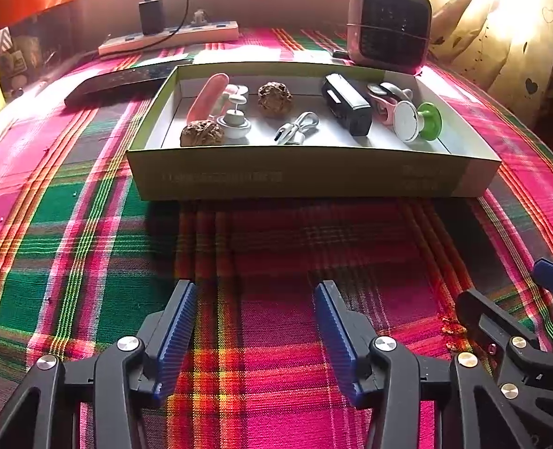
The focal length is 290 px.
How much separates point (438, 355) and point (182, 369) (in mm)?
114

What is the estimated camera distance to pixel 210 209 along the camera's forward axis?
161mm

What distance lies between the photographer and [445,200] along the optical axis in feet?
0.589

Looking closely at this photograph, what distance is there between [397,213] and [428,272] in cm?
4.3

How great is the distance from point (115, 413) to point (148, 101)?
0.284 meters

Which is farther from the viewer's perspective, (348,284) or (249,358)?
(348,284)

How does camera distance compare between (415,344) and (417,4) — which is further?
(417,4)

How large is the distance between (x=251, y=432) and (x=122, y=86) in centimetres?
32.6

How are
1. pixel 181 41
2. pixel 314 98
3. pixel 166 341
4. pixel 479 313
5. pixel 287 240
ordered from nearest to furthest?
1. pixel 166 341
2. pixel 479 313
3. pixel 287 240
4. pixel 314 98
5. pixel 181 41

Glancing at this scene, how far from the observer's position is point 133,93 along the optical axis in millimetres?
263

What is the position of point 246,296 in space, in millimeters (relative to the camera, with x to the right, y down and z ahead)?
(-13, 33, 127)

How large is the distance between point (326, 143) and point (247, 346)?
155mm

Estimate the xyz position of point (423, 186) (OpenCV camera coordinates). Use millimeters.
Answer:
(95, -24, 167)

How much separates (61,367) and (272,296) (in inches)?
3.63

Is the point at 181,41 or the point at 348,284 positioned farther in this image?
the point at 181,41

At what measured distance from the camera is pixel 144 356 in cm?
7.0

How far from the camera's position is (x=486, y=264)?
144mm

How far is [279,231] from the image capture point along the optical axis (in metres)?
0.154

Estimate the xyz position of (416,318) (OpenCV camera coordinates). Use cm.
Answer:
(6.8, 4.5, 12.3)

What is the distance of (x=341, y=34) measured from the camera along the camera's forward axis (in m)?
0.529

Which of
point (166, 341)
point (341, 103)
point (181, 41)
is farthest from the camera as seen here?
point (181, 41)

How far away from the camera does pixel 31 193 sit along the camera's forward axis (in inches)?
6.37

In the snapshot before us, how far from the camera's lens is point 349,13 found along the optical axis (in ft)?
1.005
